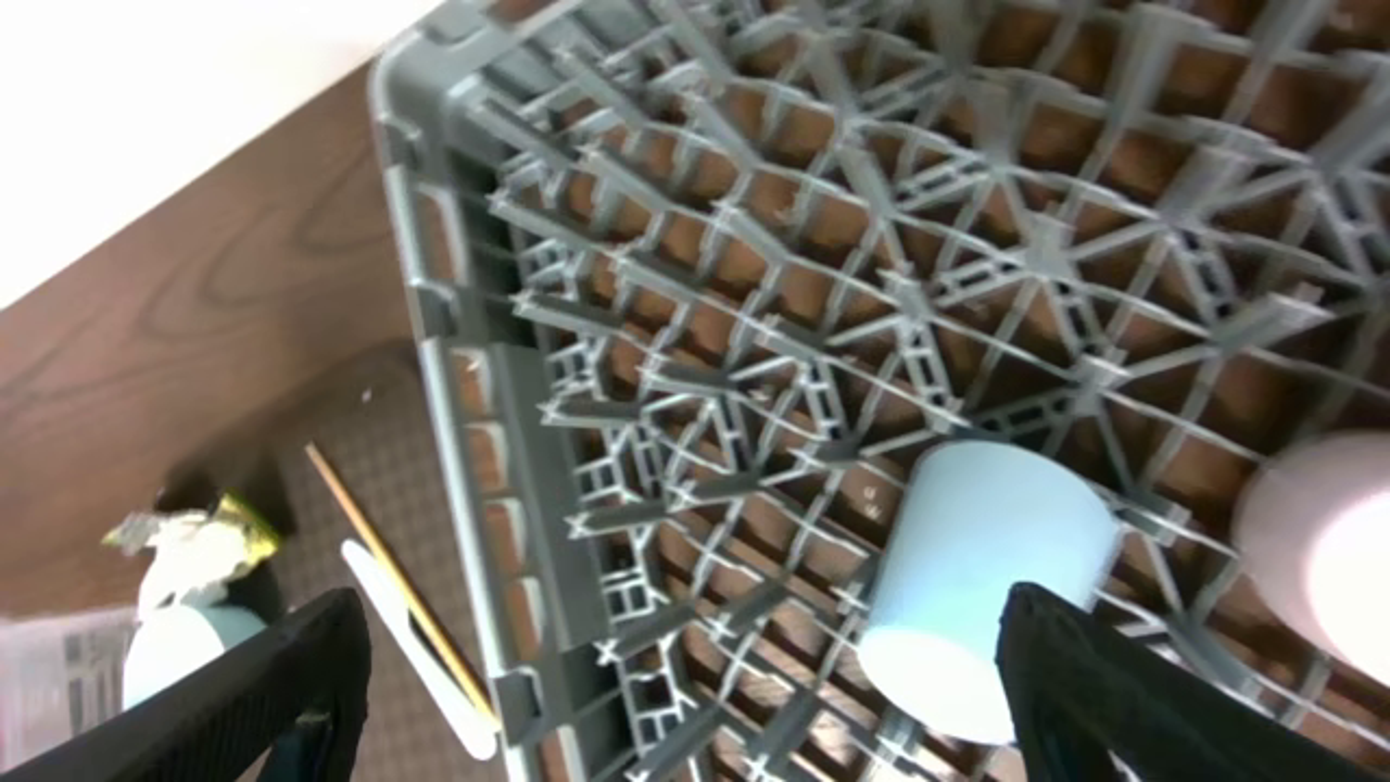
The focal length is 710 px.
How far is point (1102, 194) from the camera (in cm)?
29.4
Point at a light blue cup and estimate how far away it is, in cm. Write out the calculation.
Position in the image: (1006, 522)
Edges: (918, 720), (1041, 456)
Apparent size = √((1041 - 918)² + (720 - 456)²) = 291 px
True size ≈ 10.1 cm
Depth = focal length × true size / apparent size = 710 × 10.1 / 291 = 24.6 cm
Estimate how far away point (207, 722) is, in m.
0.069
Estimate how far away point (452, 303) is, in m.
0.363
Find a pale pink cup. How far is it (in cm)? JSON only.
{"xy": [1315, 502], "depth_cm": 19.7}
